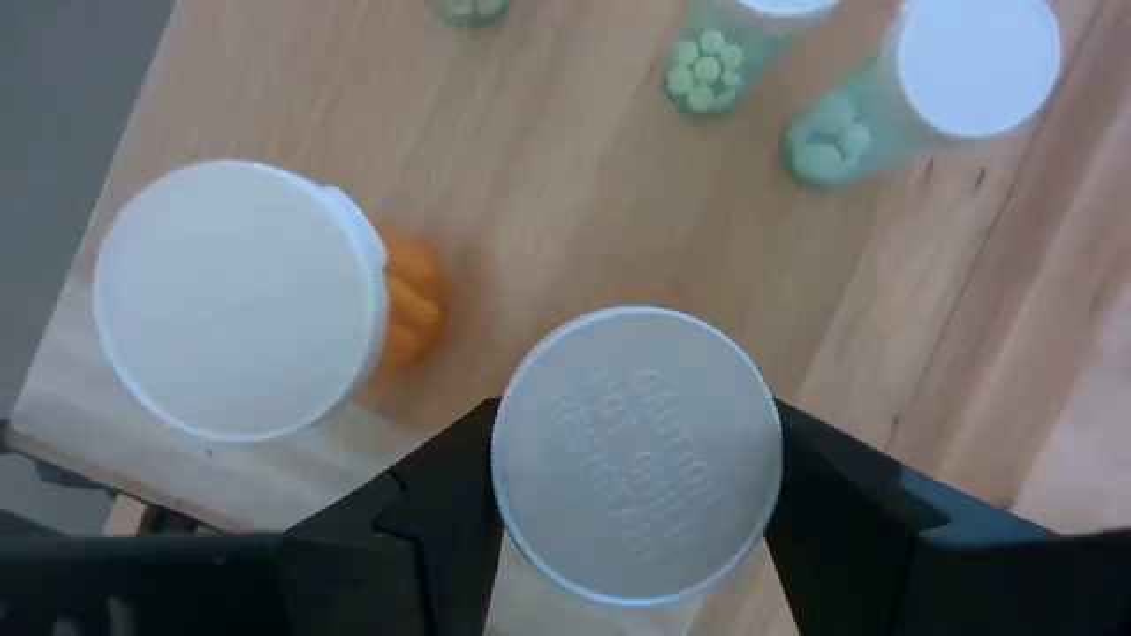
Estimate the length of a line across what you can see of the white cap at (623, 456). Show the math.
True span ≈ 4.4 cm
Edges: (492, 456), (781, 456)
Apparent span = 781 - 492 = 289 px
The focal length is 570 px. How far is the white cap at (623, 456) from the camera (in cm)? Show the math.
Distance from the camera = focal length × true span / apparent span = 570 × 4.4 / 289 = 8.7 cm
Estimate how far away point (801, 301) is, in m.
0.157
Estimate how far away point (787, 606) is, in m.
0.313
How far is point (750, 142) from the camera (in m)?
0.154
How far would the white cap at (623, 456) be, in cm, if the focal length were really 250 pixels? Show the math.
Distance from the camera = focal length × true span / apparent span = 250 × 4.4 / 289 = 3.8 cm
